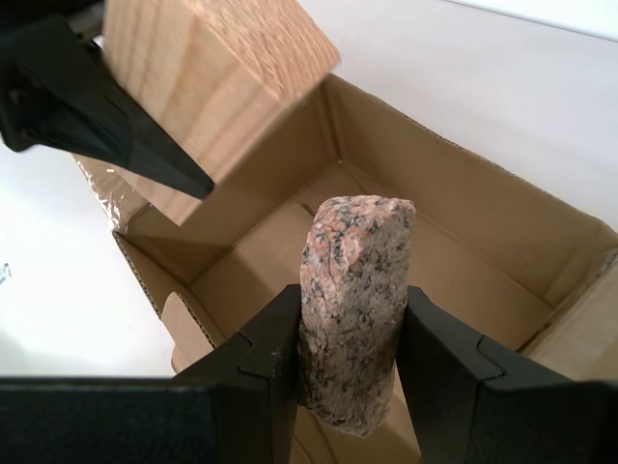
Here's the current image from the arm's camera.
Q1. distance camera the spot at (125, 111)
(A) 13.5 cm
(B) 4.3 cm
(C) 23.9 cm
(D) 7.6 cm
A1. A

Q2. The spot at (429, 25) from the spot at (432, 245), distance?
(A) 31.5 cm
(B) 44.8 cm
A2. A

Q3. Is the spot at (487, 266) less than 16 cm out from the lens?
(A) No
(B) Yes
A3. A

